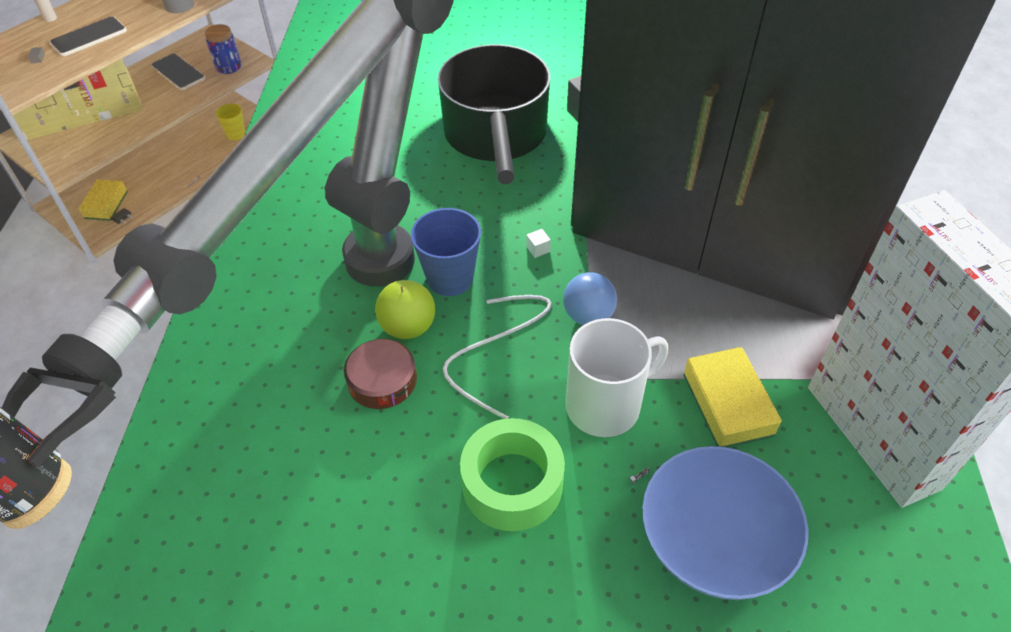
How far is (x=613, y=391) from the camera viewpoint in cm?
88.6

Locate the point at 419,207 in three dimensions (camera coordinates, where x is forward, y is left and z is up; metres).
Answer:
(1.209, 0.125, 0.159)

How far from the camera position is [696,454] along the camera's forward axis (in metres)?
0.890

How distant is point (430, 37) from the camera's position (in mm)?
1485

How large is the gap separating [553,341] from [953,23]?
1.794 ft

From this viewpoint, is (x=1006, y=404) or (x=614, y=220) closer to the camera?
(x=1006, y=404)

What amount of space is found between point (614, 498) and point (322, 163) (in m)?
0.693

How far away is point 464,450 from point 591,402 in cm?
15.0

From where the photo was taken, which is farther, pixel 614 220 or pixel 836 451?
pixel 614 220

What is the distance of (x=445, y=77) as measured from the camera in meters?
1.285

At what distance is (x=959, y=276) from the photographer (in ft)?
2.367

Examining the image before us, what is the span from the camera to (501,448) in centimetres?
93.6

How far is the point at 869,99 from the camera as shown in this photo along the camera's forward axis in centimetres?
83.0

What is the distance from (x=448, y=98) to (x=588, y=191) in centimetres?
27.7

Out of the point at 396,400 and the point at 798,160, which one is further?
the point at 396,400

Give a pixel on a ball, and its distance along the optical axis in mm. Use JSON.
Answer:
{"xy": [589, 298], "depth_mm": 1014}

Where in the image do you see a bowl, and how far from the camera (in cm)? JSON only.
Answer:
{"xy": [725, 523], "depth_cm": 88.9}

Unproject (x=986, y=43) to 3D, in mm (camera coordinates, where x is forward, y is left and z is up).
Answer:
(2576, -1499, 847)

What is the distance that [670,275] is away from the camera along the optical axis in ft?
3.664
